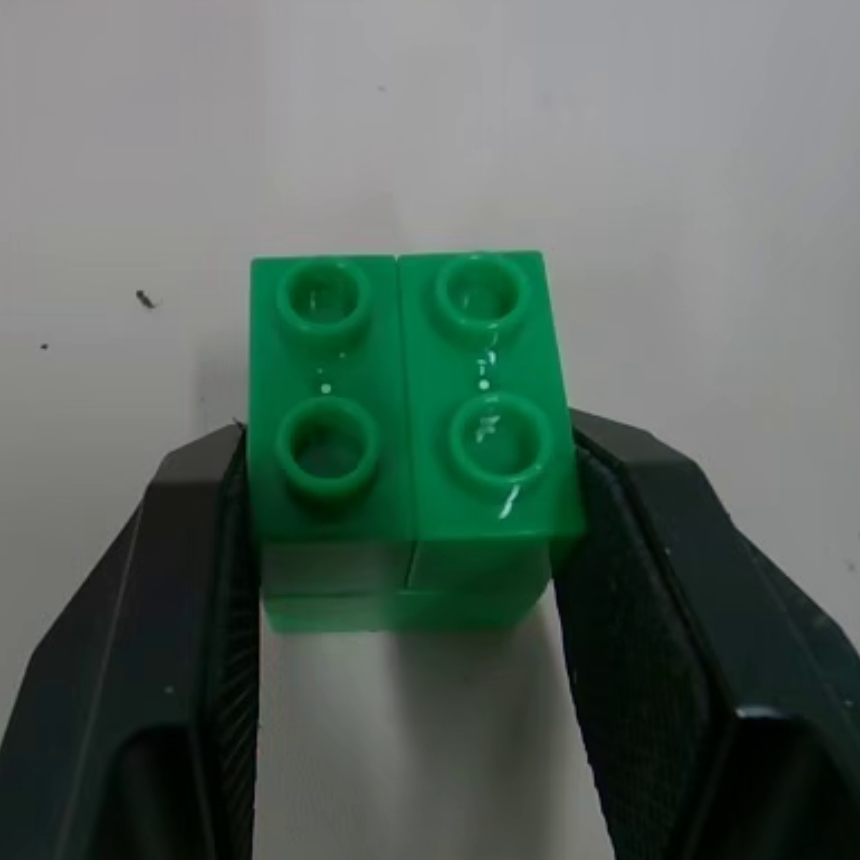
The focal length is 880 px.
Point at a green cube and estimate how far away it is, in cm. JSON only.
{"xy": [492, 447], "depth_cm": 8.6}
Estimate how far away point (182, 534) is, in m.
0.073
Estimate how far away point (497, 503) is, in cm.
8.3
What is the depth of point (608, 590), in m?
0.076
